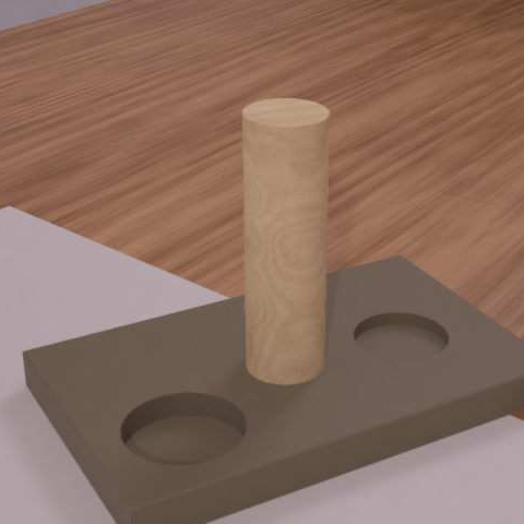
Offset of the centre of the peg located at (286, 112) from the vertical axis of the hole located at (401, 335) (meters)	0.035
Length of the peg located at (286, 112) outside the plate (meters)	0.070
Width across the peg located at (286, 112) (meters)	0.021
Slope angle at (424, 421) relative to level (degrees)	90
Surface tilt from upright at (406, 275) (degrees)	90
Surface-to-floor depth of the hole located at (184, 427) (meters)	0.007
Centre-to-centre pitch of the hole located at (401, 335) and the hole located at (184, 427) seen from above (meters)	0.071
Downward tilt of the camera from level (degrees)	27
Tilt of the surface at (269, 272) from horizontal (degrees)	90
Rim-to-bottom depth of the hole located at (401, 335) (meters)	0.004
